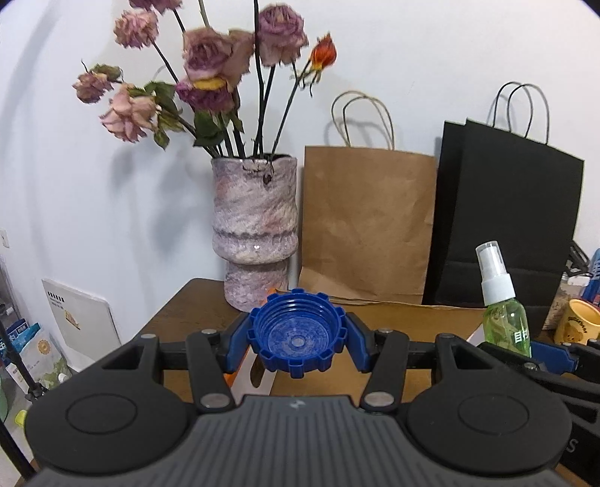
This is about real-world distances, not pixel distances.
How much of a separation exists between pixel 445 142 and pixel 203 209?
449 mm

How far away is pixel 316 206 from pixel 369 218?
0.09 m

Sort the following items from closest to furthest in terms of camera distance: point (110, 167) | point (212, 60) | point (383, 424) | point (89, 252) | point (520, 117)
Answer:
point (383, 424), point (212, 60), point (520, 117), point (110, 167), point (89, 252)

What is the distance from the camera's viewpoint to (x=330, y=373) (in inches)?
12.92

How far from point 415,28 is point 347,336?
1.626ft

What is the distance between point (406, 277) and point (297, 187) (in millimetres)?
228

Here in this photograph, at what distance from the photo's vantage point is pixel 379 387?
0.07 metres

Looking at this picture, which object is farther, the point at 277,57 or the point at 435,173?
the point at 435,173

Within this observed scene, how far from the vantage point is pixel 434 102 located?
1.245ft

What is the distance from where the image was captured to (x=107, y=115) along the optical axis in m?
0.24

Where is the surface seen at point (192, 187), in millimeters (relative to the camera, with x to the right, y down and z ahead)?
(-206, -122, 508)

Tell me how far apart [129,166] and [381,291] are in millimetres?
566

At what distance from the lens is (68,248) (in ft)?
2.10

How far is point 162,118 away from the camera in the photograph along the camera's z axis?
0.31m

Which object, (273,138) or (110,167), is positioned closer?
(273,138)

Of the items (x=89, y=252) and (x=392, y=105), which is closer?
(x=392, y=105)

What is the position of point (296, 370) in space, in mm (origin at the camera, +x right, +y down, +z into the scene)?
(-1, 57, 125)

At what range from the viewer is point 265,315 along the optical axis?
14.9 cm

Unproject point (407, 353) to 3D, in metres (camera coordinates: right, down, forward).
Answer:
(0.037, 0.035, 0.085)

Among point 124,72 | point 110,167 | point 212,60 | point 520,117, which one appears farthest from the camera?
point 110,167

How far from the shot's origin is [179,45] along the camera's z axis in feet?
1.30

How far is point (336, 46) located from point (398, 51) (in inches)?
4.09

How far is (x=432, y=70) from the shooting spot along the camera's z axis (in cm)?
35.7
